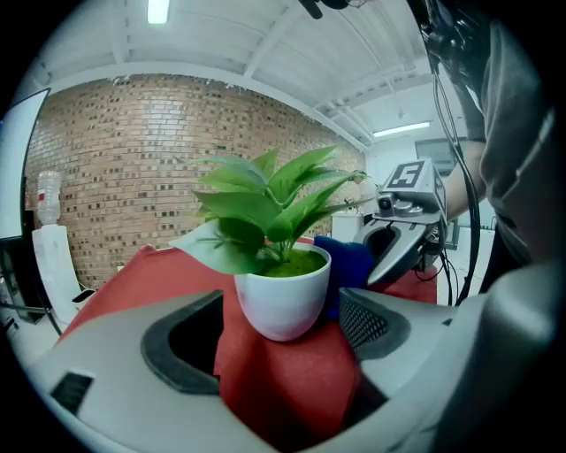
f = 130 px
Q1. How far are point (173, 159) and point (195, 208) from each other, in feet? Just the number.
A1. 2

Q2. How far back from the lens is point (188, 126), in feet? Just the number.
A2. 4

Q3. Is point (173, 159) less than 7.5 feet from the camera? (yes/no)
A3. yes

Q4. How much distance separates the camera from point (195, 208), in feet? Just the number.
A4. 5

